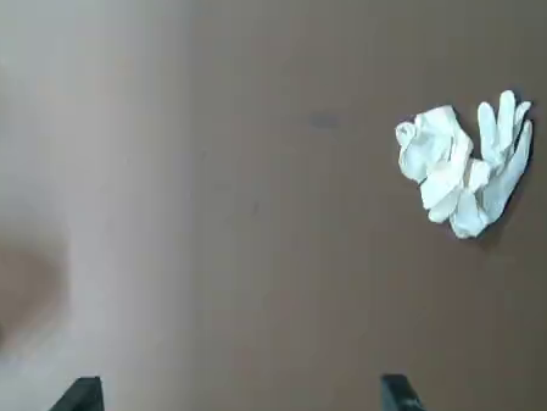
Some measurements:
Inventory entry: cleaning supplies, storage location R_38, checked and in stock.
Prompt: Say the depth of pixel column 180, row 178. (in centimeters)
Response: 61.9 cm

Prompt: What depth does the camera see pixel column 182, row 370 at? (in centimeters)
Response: 62.3 cm

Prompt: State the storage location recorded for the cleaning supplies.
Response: The storage location recorded is R_38.

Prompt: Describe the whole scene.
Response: The camera looks down on a mostly bare brown surface with a paler, brighter area on the left. Crumpled white gloves lie on the right. The dark tips of a gripper show at the bottom edge, and there is a blurry brown patch at the left edge.

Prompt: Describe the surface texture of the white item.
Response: Wrinkled and crumpled

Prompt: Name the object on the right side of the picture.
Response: White gloves

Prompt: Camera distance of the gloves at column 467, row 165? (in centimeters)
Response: 59.4 cm

